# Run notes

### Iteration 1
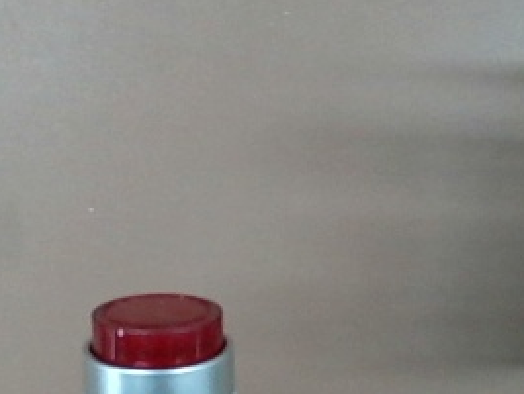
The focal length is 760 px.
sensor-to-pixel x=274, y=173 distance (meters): 0.42
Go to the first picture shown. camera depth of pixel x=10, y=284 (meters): 0.42
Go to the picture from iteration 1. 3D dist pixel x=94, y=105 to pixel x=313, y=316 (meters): 0.17

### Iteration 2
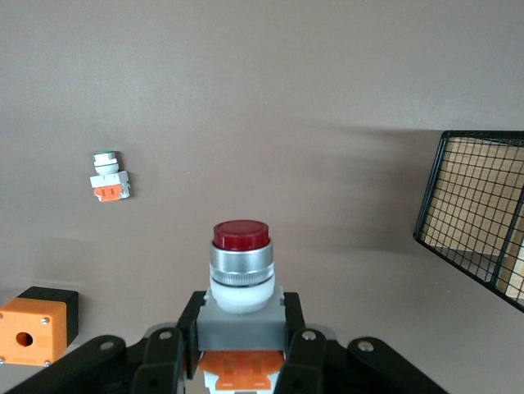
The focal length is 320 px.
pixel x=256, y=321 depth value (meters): 0.13
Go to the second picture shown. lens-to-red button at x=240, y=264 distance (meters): 0.13
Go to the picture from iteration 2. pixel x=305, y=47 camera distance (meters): 0.40

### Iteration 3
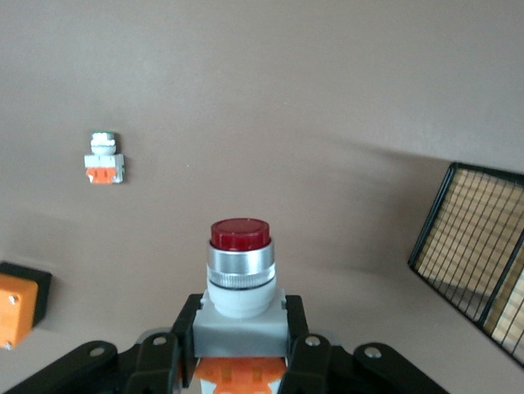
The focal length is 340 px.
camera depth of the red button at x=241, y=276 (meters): 0.13

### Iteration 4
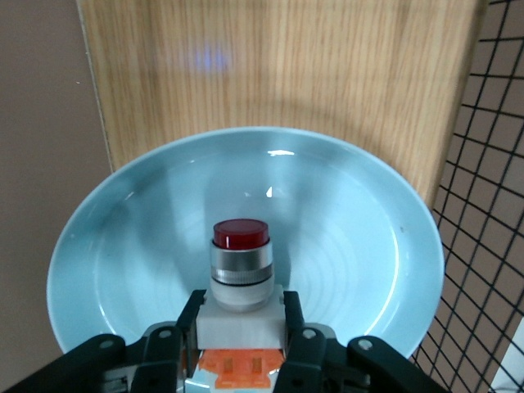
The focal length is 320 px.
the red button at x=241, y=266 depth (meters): 0.13

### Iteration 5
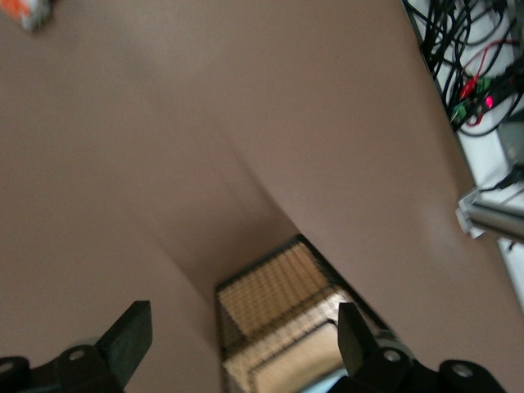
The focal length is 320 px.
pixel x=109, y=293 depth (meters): 0.46
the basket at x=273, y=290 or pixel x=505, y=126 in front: basket at x=273, y=290
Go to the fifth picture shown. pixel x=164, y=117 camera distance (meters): 0.42
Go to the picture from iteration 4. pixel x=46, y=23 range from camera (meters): 0.24
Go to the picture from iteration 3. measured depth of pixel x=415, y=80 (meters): 0.42
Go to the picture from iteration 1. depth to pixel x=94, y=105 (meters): 0.40
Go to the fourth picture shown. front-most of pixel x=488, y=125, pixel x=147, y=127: pixel x=147, y=127
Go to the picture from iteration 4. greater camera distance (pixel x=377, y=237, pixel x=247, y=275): pixel x=377, y=237
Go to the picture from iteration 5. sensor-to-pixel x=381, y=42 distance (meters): 0.45
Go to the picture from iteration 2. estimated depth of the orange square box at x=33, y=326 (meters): 0.41
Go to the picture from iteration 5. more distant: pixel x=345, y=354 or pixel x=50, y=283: pixel x=50, y=283
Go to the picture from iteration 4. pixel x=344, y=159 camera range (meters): 0.13
